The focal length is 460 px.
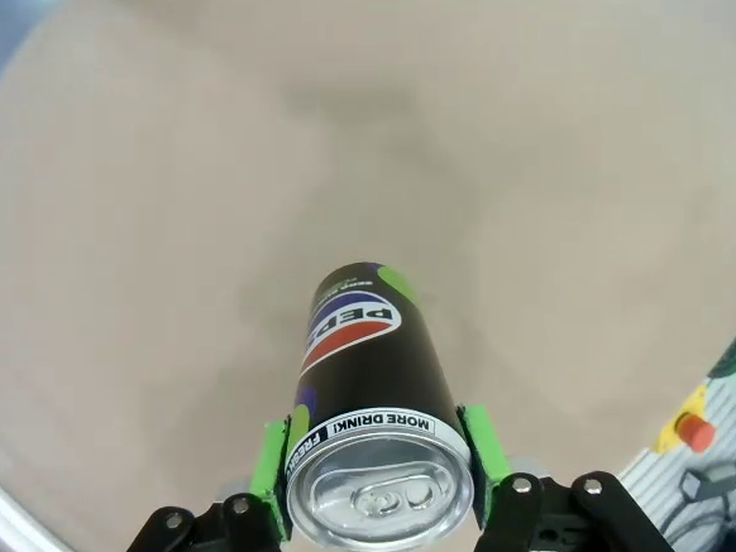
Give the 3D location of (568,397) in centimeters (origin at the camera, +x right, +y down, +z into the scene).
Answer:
(15.2, 9.1, 31.7)

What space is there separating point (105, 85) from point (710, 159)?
456mm

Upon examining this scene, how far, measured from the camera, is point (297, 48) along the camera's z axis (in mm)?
261

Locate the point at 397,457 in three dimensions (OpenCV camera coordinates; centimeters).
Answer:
(0.8, 4.6, 11.0)

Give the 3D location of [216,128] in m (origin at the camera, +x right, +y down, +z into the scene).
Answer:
(-0.093, -0.093, 0.266)

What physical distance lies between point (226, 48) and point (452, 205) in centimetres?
17.5

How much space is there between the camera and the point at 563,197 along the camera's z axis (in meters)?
0.291

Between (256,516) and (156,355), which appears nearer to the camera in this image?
(256,516)

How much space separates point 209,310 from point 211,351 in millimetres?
29

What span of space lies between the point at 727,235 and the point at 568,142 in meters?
0.181

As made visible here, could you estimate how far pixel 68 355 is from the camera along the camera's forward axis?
28.2 centimetres

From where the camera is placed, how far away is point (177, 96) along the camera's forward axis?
0.852ft

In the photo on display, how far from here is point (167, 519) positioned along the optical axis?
0.090 m

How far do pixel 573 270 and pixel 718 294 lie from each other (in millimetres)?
161

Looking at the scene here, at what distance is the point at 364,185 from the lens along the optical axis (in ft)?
0.918

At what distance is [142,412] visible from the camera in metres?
0.294

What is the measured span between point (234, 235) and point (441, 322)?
0.475 feet

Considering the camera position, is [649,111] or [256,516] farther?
[649,111]

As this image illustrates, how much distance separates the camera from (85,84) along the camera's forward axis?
250 millimetres

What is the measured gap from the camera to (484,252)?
0.961 feet

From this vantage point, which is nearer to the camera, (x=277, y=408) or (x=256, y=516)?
(x=256, y=516)
